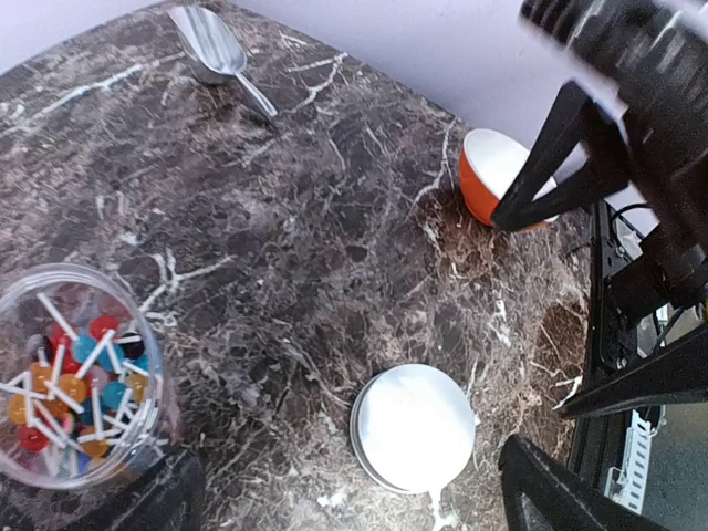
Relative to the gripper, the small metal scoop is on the left.
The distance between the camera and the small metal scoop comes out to 32.1 centimeters.
